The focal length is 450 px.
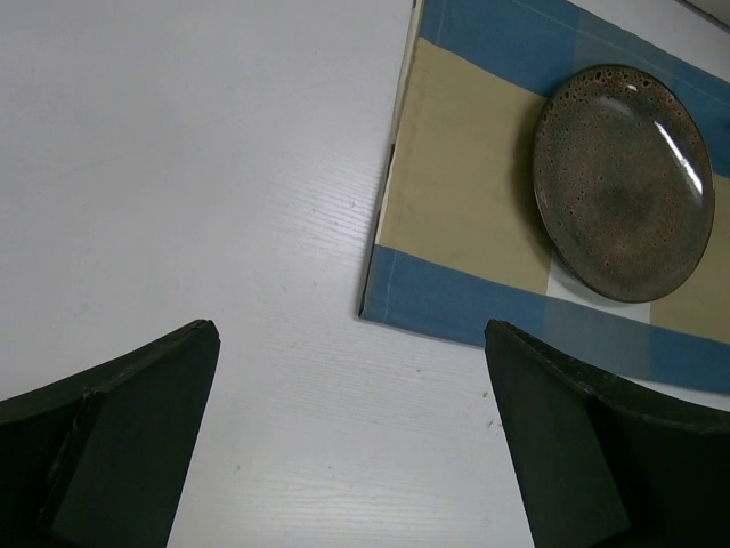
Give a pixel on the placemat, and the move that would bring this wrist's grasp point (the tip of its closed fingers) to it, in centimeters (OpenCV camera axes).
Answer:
[468, 160], offset (9.7, -12.5, 25.6)

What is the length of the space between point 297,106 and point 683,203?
0.421m

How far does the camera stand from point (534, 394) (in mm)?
108

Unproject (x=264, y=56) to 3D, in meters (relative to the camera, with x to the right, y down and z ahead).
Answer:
(-0.084, -0.180, 0.356)

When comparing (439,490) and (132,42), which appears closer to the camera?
(132,42)

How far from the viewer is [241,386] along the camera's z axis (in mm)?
337

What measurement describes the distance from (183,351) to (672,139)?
0.546 meters

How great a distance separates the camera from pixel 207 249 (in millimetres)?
334

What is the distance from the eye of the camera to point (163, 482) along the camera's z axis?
0.364 feet

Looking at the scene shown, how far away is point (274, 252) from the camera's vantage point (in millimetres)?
350

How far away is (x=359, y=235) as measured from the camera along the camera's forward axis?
372 millimetres

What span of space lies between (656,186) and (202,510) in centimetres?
52.8

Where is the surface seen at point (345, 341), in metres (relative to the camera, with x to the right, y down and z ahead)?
(-0.019, 0.050, 0.364)

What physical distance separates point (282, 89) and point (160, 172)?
0.117 metres

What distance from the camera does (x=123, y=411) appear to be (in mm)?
94

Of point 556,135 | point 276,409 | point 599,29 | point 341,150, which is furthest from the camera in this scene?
point 599,29

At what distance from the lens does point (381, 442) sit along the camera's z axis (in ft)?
1.211

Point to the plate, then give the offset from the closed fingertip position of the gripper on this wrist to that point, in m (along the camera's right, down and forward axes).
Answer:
[624,184], offset (0.272, -0.116, 0.310)

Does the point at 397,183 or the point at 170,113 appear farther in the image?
the point at 397,183
